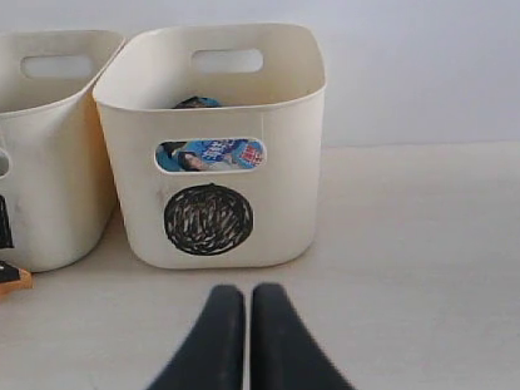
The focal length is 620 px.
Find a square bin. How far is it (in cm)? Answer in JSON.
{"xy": [45, 213], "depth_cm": 48.5}
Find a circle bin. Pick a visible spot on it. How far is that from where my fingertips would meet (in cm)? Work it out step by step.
Where the fingertips would meet: at (252, 325), depth: about 12.0 cm
Circle bin: at (270, 201), depth: about 47.2 cm
Forward = object depth - fingertip depth = 47.2 - 12.0 = 35.2 cm
Right of the fingertips: about 1.2 cm
Down from the fingertips: about -0.1 cm
Straight-line distance = sqrt(forward^2 + right^2 + down^2) = sqrt(35.2^2 + 1.2^2 + (-0.1)^2) = 35.2 cm
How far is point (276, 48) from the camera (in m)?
0.64
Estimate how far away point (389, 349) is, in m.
0.41
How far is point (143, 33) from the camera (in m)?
0.65
